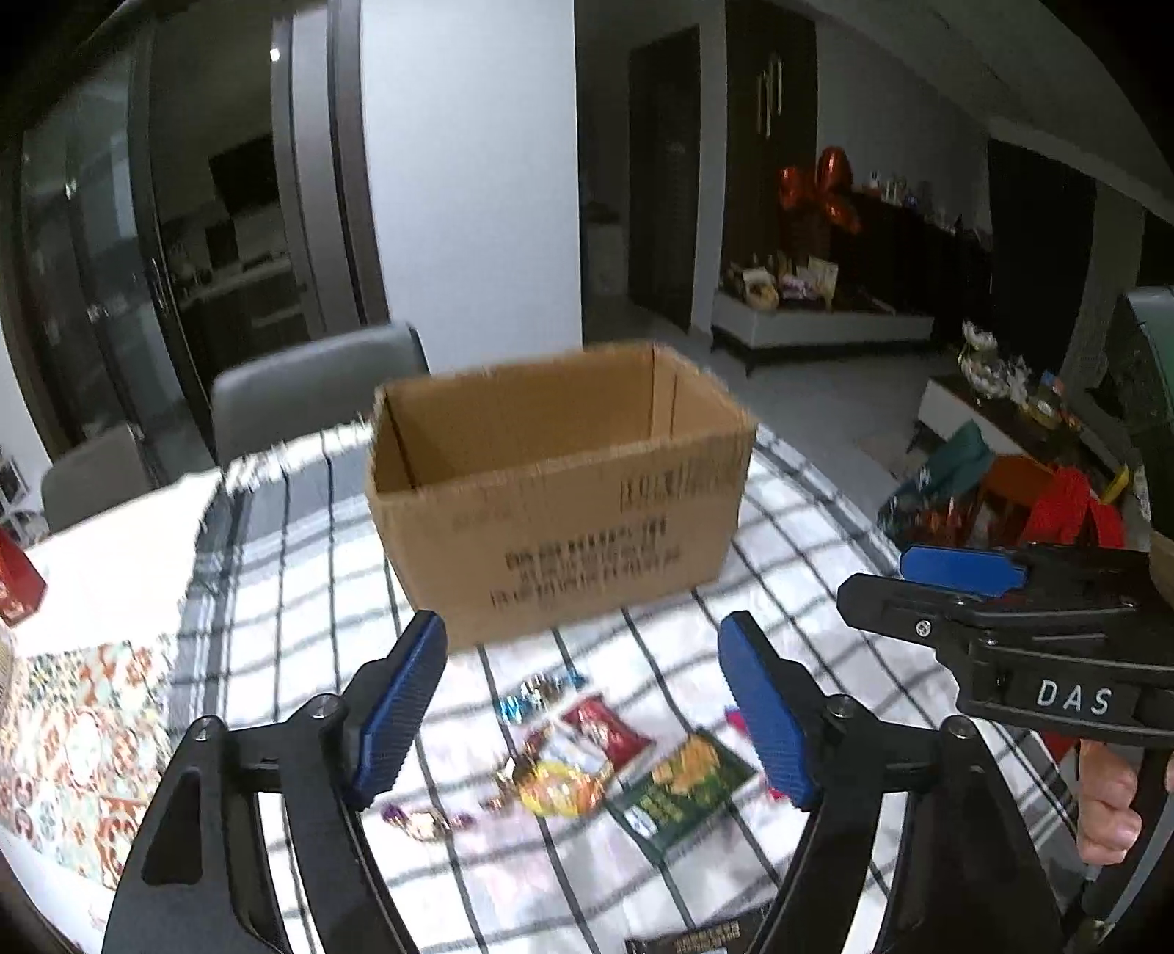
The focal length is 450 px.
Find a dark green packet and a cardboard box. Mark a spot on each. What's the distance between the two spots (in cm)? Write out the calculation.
Dark green packet: pixel (670, 803), depth ~ 21.8 cm
Cardboard box: pixel (536, 494), depth ~ 23.6 cm
Difference in the image plane ~ 19.6 cm
Depth difference = 23.6 - 21.8 = 1.8 cm
Distance = sqrt(difference in the image plane**2 + depth difference**2) = sqrt(19.6**2 + 1.8**2) = 19.7 cm
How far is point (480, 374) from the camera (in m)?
0.33
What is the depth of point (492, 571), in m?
0.26
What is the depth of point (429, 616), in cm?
11.2
